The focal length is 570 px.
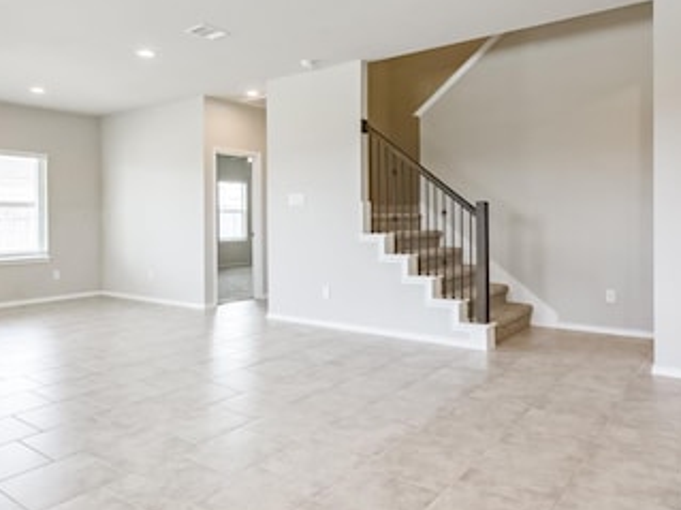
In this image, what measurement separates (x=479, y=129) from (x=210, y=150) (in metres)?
3.42

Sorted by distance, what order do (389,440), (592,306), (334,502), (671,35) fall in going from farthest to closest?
(592,306) → (671,35) → (389,440) → (334,502)

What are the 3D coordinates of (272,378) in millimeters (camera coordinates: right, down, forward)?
(-509, 900, 4236)

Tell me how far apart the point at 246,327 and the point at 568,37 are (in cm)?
448

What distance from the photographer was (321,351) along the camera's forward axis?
16.6ft

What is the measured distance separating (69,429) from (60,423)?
0.14 meters

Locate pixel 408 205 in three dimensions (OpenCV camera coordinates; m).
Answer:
(0.82, -0.62, 6.88)

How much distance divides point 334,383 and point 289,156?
2990 millimetres

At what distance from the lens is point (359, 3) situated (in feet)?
13.3

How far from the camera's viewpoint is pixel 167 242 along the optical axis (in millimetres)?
7723

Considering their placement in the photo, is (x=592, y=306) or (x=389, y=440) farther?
(x=592, y=306)

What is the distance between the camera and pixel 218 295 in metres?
8.35

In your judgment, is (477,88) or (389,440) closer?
(389,440)

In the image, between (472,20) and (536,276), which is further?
(536,276)

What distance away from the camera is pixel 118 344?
17.6 feet

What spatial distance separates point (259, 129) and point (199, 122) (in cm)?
109

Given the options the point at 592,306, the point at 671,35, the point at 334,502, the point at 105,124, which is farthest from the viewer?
the point at 105,124

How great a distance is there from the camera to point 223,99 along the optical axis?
7464 mm

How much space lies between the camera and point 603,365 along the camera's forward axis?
177 inches

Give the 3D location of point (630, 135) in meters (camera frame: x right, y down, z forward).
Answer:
(2.76, -1.15, 5.37)

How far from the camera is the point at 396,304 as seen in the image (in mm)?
5610

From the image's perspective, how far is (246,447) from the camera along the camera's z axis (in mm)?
3043

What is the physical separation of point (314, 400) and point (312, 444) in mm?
709
